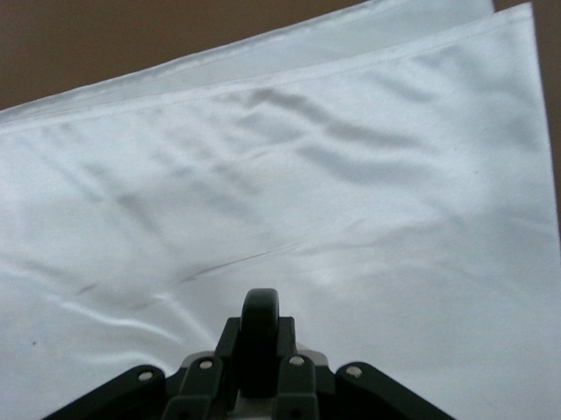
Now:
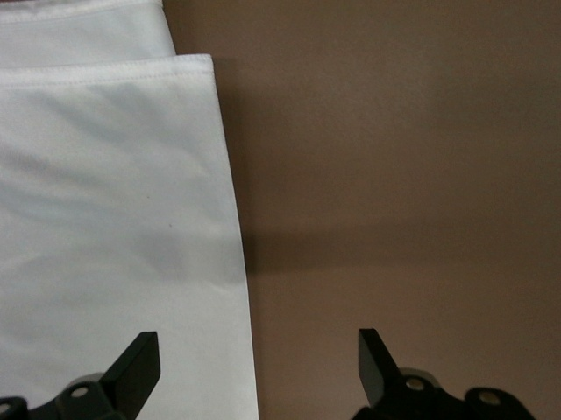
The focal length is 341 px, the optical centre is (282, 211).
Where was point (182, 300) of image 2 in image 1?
[488, 241]
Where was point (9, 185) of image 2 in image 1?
[340, 154]
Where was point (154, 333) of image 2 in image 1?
on the gripper
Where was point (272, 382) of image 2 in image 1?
out of view
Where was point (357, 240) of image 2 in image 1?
out of view
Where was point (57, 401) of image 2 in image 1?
on the gripper
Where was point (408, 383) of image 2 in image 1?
on the gripper
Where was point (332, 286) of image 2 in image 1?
out of view
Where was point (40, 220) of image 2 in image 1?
[364, 182]
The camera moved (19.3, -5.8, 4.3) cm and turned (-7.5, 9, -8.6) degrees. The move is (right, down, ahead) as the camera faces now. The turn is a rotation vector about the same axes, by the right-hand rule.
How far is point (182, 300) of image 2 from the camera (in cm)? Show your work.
Same point in image 1: (488, 241)
Lens distortion: small
With the camera's turn undone = (488, 241) rotated by (7.5, -9, 8.6) degrees = (417, 220)
Parallax in x = 417 - 182 = 235 px
Pixels from centre = 417 - 282 = 135 px
Depth = (focal length * move right - pixels from centre * move ahead) / parallax = (341 * 19.3 - 135 * 4.3) / 235 = (6581.3 - 580.5) / 235 = 6000.8 / 235 = 25.5 cm
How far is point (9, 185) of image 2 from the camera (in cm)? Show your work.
Same point in image 1: (340, 154)
Lens distortion: small
With the camera's turn undone = (340, 154) rotated by (7.5, -9, 8.6) degrees = (298, 114)
Parallax in x = 298 - 9 = 289 px
Pixels from centre = 298 - 282 = 16 px
Depth = (focal length * move right - pixels from centre * move ahead) / parallax = (341 * 19.3 - 16 * 4.3) / 289 = (6581.3 - 68.8) / 289 = 6512.5 / 289 = 22.5 cm
